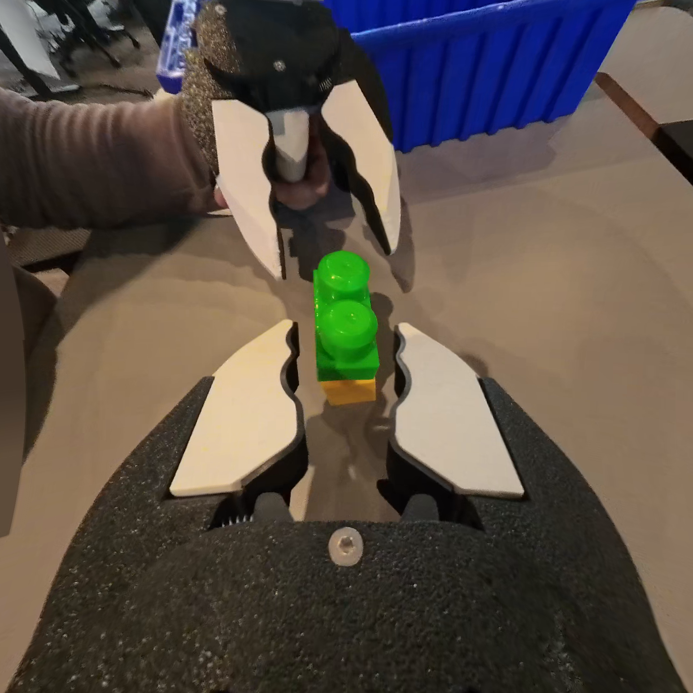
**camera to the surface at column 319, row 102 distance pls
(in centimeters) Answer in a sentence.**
Relative to the camera, the surface at column 319, row 102 sits at a depth of 16.5 centimeters.

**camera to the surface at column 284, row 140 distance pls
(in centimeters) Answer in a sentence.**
Relative to the camera, the surface at column 284, row 140 sits at a depth of 18.1 centimeters.

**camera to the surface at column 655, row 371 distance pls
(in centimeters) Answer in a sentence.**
Relative to the camera, the surface at column 655, row 371 sits at a depth of 18.9 centimeters.

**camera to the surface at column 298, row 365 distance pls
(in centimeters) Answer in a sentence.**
Relative to the camera, the surface at column 298, row 365 sits at a depth of 21.6 centimeters.

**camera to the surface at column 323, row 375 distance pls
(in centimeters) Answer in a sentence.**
Relative to the camera, the surface at column 323, row 375 sits at a depth of 15.0 centimeters.

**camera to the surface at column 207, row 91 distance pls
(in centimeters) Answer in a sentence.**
Relative to the camera, the surface at column 207, row 91 sits at a depth of 14.6 centimeters.

